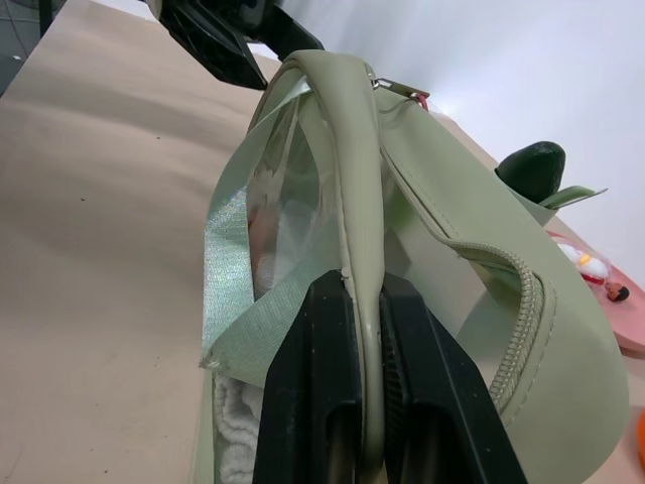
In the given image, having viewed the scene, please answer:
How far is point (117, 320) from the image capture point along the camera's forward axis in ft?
0.661

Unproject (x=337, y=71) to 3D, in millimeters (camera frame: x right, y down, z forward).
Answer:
(6, -59, 135)

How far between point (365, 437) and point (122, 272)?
0.651 ft

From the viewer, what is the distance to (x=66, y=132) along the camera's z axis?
1.017 feet

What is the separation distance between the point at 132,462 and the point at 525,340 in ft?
0.512

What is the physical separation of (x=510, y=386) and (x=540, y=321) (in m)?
0.014

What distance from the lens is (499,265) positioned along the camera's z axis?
0.295 feet

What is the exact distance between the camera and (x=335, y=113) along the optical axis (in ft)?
0.391

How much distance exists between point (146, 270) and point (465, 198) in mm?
182

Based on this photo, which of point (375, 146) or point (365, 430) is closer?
point (365, 430)

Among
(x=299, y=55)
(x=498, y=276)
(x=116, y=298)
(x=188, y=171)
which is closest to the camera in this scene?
(x=498, y=276)

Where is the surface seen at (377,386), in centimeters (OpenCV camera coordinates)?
(1.0, 2.5, 6.9)

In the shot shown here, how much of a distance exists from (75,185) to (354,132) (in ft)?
0.769

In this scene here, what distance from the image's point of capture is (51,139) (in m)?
0.297

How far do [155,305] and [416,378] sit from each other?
0.186 meters

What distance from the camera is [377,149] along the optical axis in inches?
4.41

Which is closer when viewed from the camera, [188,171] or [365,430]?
[365,430]

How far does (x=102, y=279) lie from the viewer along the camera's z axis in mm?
216

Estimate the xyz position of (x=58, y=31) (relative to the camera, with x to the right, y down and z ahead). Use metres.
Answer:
(-0.294, -0.239, 0.444)

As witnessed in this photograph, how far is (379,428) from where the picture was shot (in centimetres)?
6.7

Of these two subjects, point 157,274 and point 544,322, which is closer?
point 544,322

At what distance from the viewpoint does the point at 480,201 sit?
11.8 centimetres

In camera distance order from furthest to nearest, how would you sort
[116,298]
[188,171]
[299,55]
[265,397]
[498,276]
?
[188,171] → [116,298] → [299,55] → [498,276] → [265,397]
